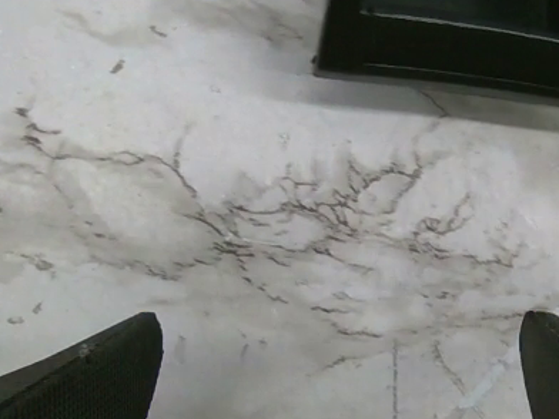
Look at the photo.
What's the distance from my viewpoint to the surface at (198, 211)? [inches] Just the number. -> 9.2
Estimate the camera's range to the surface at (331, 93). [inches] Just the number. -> 9.7
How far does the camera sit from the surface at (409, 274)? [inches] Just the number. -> 9.6
